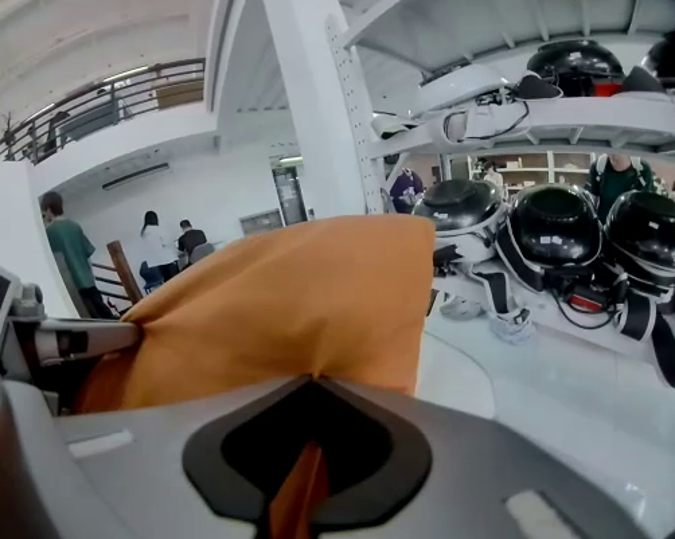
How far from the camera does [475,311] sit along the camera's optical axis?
0.94 meters

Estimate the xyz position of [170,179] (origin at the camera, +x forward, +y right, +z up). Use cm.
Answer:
(267.5, -283.4, 160.0)

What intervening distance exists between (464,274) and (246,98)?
3.07 meters

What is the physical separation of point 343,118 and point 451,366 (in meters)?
0.89

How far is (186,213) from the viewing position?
2.96 metres

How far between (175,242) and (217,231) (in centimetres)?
80.2

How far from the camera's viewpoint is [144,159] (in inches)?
87.78

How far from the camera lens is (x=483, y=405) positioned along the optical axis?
44.1cm

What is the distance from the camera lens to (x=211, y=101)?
1.86 m

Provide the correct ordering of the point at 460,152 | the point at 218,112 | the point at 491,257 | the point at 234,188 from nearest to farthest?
the point at 460,152 < the point at 491,257 < the point at 218,112 < the point at 234,188

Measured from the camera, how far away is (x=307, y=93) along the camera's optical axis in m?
0.59

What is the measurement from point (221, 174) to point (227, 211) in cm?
72.9

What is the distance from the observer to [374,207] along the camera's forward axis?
71.3 centimetres

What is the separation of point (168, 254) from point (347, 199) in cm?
297.6

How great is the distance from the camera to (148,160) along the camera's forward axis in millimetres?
2319

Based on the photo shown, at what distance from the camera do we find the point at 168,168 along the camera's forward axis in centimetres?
252.2

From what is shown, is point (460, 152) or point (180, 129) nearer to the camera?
point (460, 152)

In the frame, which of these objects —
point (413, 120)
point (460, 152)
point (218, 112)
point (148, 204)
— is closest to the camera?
point (460, 152)

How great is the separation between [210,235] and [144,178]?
1.57m

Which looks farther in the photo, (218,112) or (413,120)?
(218,112)

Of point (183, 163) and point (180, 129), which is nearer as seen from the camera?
point (180, 129)

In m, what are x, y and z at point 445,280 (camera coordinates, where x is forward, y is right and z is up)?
(0.574, 0.322, -0.030)

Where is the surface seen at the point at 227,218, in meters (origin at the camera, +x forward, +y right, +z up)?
(3.471, -2.059, 0.992)
